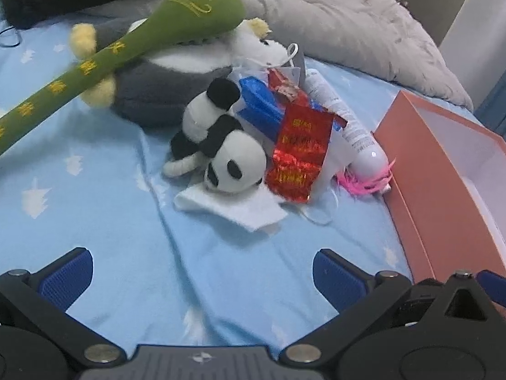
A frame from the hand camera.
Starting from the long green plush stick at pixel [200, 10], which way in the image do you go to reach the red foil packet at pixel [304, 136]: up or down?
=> down
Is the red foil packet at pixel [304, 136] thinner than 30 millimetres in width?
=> no
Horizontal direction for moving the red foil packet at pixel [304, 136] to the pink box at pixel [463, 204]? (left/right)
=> right
